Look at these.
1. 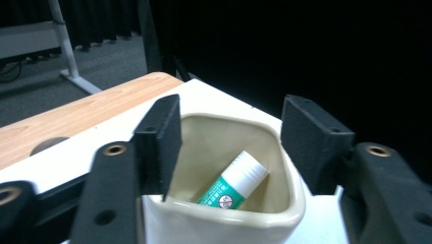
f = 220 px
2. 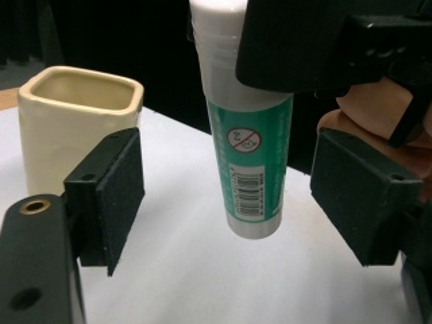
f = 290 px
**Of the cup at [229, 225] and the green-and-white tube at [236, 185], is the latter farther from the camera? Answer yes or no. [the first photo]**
yes

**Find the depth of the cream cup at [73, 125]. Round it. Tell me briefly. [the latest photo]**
Depth: 20 cm.

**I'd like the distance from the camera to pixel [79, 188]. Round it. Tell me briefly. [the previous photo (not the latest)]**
The camera is 7 cm from pixel [79, 188].

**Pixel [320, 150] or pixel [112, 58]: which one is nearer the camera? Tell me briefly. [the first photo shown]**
Pixel [320, 150] is in front.

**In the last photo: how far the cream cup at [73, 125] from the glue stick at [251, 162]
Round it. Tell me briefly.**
Approximately 15 cm.

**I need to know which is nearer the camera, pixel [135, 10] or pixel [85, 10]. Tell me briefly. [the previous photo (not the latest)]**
Pixel [85, 10], it seems.

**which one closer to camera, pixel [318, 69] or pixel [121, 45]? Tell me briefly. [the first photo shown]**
Going with pixel [318, 69].

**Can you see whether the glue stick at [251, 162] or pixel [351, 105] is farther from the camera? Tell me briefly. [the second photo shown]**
Pixel [351, 105] is deeper.

